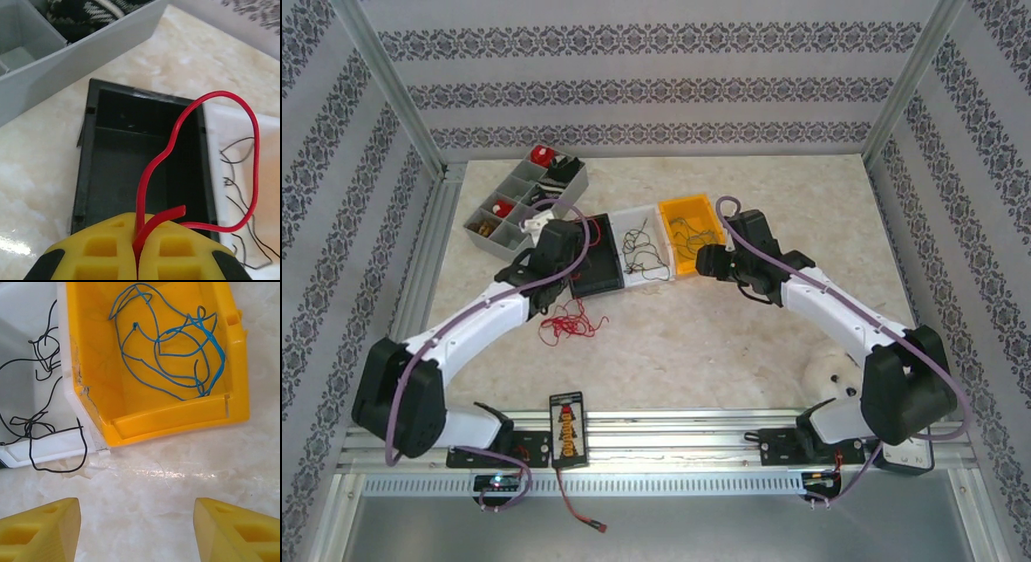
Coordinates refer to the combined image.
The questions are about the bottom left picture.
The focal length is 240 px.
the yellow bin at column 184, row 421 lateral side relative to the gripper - Right.
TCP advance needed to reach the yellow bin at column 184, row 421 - 101 mm.
